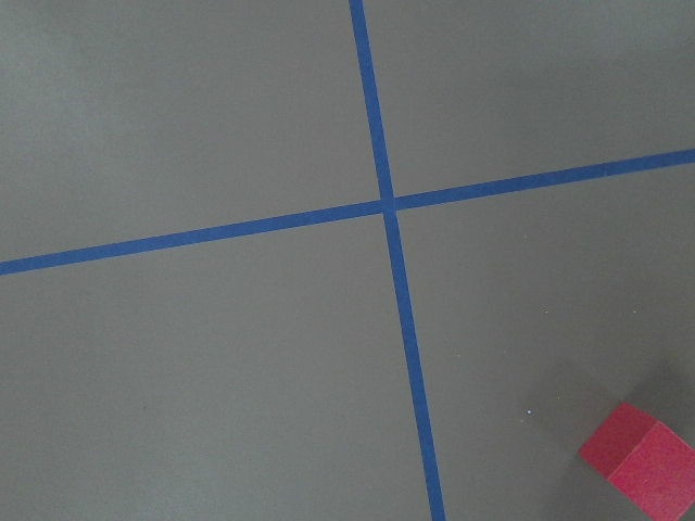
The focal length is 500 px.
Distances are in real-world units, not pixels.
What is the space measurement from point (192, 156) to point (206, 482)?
0.240m

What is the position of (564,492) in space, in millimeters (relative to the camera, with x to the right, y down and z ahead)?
(156, 165, 361)

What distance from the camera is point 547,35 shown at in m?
0.361

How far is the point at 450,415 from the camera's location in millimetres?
365

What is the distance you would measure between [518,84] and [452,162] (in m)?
0.073

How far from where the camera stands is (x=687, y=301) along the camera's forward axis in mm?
358

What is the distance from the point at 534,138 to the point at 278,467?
0.302 m

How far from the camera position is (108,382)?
37.4 cm

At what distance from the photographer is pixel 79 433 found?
0.375 metres

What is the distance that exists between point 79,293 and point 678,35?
1.553 feet

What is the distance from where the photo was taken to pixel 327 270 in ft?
1.205

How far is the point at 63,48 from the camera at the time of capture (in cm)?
37.3

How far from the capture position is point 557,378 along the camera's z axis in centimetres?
36.1

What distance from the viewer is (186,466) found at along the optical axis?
1.220 feet

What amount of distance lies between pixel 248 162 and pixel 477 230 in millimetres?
174

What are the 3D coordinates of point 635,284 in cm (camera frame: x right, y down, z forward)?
(20.6, 1.6, 35.9)

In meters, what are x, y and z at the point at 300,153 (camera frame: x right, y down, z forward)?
(-0.034, -0.079, 0.366)

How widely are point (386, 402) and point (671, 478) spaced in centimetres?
18.3
